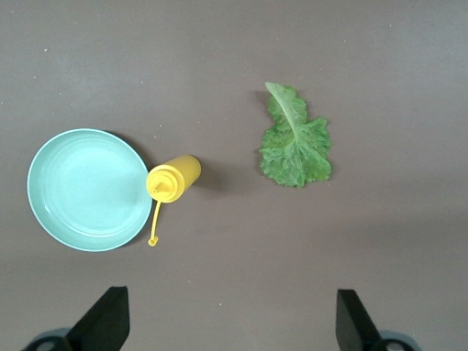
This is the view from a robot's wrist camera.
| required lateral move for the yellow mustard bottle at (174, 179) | left |
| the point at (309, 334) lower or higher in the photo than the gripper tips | lower |
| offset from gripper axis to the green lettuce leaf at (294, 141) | 0.067 metres to the right, 0.056 metres up |
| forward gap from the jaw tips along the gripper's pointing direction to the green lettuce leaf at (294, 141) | 0.388 metres |
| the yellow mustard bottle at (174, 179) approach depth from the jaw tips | 0.264 metres |
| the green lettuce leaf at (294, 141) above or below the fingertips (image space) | above |
